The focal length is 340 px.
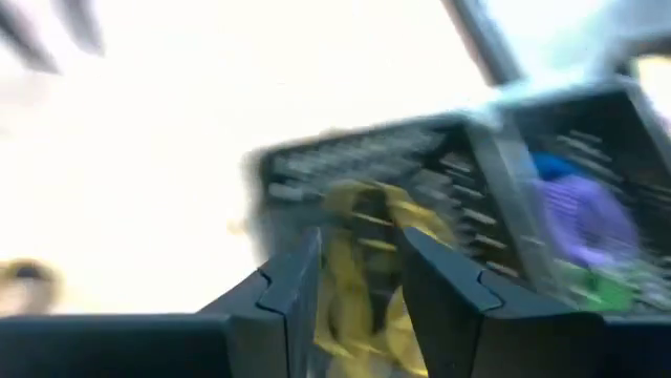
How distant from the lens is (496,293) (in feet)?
0.210

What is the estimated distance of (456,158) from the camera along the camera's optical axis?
172mm

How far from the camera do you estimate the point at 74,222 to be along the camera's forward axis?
0.291 metres

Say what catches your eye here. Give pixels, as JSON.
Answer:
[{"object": "bands", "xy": [369, 225]}]

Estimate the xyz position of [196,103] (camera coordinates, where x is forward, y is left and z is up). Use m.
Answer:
(0.343, 0.139, 0.086)

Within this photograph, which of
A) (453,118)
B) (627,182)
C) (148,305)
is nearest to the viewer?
(453,118)

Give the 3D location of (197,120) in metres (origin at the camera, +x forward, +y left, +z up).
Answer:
(0.340, 0.136, 0.069)

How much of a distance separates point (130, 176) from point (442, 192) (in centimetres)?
27.8

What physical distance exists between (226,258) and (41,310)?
14.5 cm

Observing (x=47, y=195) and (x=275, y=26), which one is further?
(x=275, y=26)

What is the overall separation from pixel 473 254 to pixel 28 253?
1.107 ft

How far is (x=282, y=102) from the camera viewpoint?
36.8 cm

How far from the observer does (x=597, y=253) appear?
7.49 inches

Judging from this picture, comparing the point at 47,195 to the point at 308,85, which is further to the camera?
the point at 308,85

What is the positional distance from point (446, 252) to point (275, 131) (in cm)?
29.7

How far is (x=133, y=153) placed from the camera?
0.317 metres

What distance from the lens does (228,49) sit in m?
0.366

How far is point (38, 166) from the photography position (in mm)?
294
